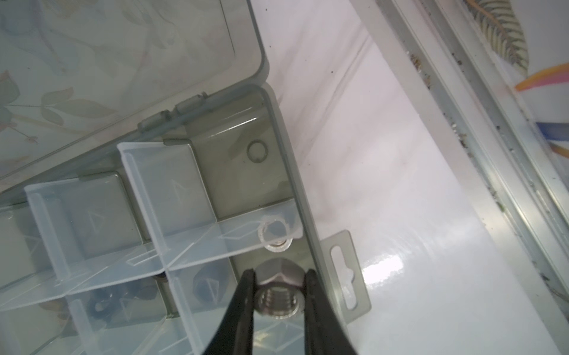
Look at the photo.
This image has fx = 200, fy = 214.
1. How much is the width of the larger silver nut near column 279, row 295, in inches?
~0.8 inches
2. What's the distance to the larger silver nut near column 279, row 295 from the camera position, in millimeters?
~91 millimeters
